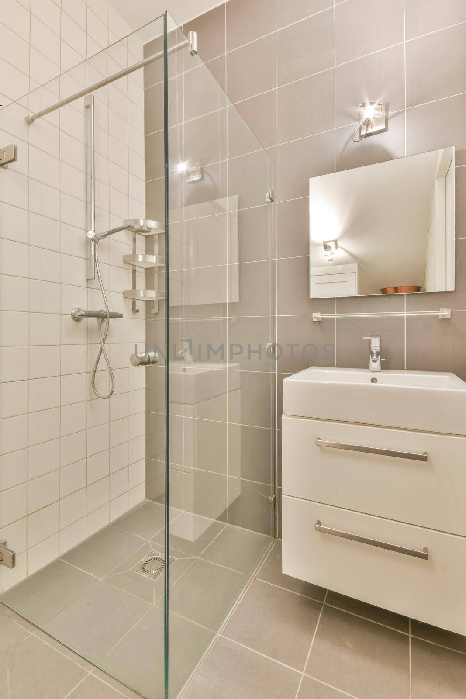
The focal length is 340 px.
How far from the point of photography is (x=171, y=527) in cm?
89

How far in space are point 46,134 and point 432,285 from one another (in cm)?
155

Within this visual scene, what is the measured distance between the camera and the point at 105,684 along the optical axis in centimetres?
100

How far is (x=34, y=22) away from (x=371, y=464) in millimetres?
2239

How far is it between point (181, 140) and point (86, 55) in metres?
1.37

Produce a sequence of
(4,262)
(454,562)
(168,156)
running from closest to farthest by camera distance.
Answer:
(168,156) < (454,562) < (4,262)

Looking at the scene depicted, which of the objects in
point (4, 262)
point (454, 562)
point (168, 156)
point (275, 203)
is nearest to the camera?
point (168, 156)

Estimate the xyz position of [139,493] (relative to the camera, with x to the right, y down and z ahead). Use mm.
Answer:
(-270, 415, 973)

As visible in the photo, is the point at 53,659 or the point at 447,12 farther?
the point at 447,12

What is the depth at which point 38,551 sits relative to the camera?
1173 mm

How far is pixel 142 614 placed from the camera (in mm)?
1001

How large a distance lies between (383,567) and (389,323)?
3.03 ft

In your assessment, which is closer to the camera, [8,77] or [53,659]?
[53,659]

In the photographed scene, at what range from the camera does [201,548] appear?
1.05 metres

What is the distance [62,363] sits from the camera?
44.9 inches

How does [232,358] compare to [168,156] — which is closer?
[168,156]

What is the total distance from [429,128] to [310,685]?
2023 millimetres

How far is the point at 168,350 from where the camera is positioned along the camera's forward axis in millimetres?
860

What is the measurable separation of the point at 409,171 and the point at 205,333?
44.1 inches

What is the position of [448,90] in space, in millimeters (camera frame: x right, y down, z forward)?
(859, -1030, 1339)

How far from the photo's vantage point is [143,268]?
36.9 inches

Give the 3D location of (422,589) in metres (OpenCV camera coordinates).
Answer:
(0.60, 0.76, 1.07)

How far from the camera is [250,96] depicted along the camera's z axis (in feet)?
5.76
